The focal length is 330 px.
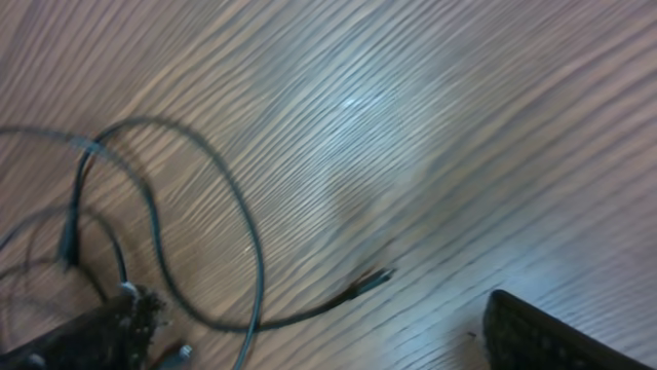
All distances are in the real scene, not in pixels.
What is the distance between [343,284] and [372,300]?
0.073 feet

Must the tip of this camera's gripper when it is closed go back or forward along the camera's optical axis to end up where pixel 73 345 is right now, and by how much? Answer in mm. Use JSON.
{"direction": "back", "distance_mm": 32}

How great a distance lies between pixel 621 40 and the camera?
0.174 metres

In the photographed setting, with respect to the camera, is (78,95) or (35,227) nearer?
(78,95)

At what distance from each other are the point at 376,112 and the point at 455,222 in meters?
0.084

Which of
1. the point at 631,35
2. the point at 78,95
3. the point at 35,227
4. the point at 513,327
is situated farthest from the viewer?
the point at 35,227

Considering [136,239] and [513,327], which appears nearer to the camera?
[513,327]

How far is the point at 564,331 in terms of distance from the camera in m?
0.068

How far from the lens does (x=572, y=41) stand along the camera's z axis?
0.179 metres

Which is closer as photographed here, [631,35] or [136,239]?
[631,35]

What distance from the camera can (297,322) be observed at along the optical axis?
241 millimetres

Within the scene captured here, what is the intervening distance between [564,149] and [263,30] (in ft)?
0.644

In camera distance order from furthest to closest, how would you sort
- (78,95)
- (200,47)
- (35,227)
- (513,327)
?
1. (35,227)
2. (78,95)
3. (200,47)
4. (513,327)

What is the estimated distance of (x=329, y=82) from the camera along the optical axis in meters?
0.213

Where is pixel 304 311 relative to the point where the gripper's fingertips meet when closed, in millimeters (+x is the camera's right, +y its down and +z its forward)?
(-15, 57, 144)

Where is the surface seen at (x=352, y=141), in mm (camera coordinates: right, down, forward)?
(17, -27, 214)

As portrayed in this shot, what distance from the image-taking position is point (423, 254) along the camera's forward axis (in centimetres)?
21.3

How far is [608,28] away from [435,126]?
0.099 meters

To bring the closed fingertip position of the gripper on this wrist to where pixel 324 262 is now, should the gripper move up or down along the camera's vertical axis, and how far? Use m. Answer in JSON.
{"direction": "down", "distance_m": 0.020}

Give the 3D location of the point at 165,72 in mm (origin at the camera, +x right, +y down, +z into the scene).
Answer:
(-115, -80, 239)

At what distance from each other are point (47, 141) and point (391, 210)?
0.931 feet

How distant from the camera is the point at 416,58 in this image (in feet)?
0.652

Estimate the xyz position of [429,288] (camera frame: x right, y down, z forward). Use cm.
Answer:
(6.8, 6.8, 21.5)

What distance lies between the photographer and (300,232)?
0.231m

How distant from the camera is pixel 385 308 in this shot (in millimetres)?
224

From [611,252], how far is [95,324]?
24.3cm

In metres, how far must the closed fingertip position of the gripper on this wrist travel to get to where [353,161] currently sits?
0.132
